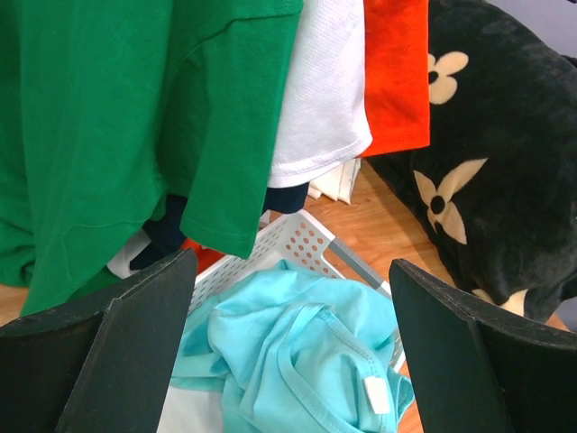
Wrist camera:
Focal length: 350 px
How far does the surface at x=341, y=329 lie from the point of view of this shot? 13 in
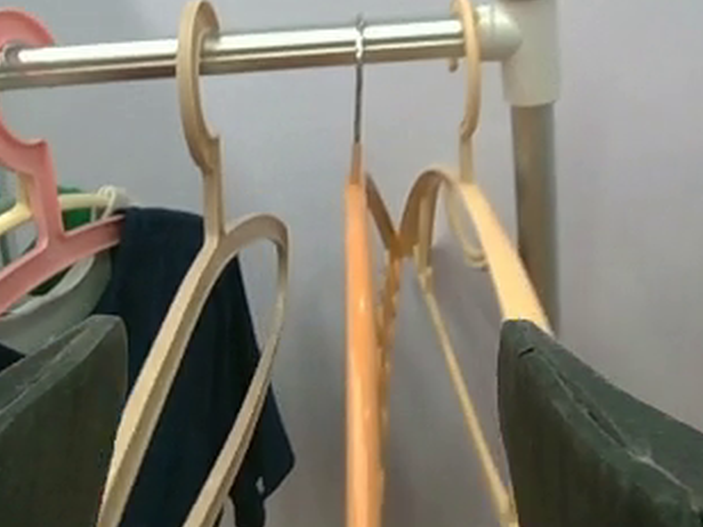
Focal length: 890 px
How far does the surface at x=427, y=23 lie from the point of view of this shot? 16 in
